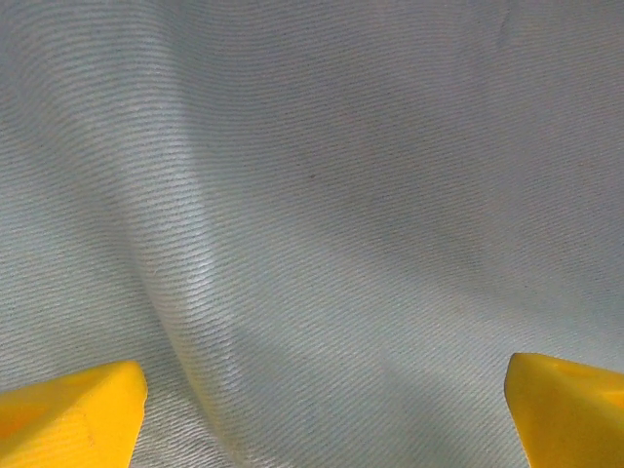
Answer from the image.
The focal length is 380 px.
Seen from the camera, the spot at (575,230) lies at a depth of 15 centimetres.
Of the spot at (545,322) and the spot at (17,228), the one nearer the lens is the spot at (17,228).
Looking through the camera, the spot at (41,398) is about 7 centimetres away.
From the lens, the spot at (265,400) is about 13 centimetres away.
